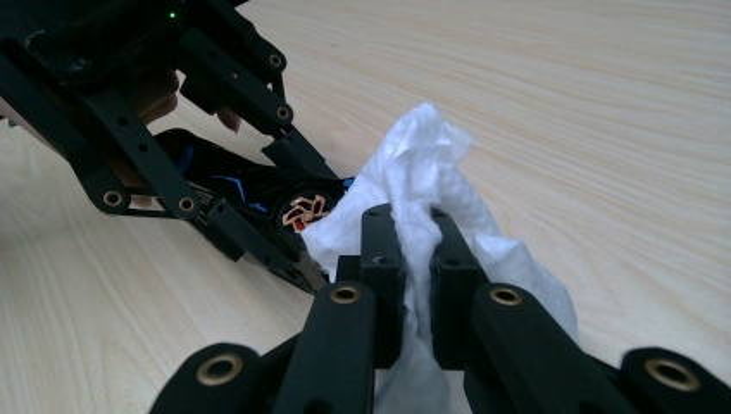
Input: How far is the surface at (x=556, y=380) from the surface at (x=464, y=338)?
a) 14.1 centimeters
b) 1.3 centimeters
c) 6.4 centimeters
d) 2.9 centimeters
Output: d)
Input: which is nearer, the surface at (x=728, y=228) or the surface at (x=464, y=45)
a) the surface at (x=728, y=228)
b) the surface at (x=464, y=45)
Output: a)
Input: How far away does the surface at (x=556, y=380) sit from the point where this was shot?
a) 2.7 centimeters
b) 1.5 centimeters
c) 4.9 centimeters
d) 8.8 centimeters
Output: c)
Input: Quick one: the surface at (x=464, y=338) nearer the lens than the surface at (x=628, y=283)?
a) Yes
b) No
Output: a)
